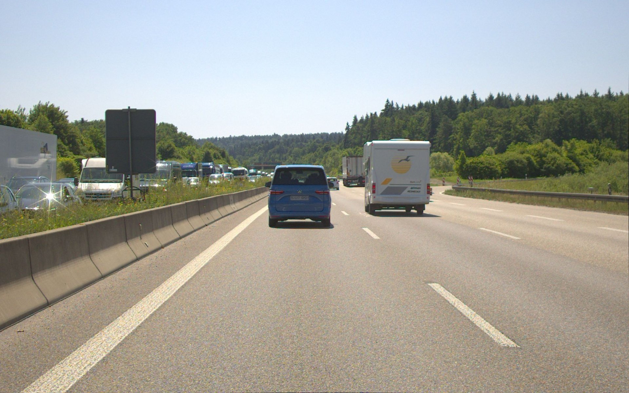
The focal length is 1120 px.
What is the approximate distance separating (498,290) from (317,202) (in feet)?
57.5

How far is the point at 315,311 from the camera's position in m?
12.1

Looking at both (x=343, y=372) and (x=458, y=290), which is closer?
(x=343, y=372)

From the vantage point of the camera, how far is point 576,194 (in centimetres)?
6113

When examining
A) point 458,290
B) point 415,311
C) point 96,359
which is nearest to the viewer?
point 96,359

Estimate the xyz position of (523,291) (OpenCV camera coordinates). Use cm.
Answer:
(273, 127, 1453)

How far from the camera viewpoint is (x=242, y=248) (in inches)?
876

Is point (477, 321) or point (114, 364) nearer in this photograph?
point (114, 364)

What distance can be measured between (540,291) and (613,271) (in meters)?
3.43

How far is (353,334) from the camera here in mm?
10434

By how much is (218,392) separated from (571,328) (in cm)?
470

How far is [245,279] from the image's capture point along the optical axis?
15.8 meters

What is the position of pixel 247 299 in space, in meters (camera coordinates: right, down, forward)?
(-0.77, 1.26, 13.33)

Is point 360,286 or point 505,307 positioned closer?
point 505,307

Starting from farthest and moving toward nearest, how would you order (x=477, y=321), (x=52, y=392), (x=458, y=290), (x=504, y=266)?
(x=504, y=266), (x=458, y=290), (x=477, y=321), (x=52, y=392)

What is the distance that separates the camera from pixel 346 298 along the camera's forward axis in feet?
44.1

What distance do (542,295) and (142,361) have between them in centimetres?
654

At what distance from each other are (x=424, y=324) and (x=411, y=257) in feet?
29.8

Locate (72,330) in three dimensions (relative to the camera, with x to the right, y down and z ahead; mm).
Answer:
(-2274, 1301, 10641)

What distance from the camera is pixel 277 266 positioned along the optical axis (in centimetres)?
1805

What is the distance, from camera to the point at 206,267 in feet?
58.6

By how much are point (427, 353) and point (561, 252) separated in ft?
43.0

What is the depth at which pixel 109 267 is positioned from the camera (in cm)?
1640
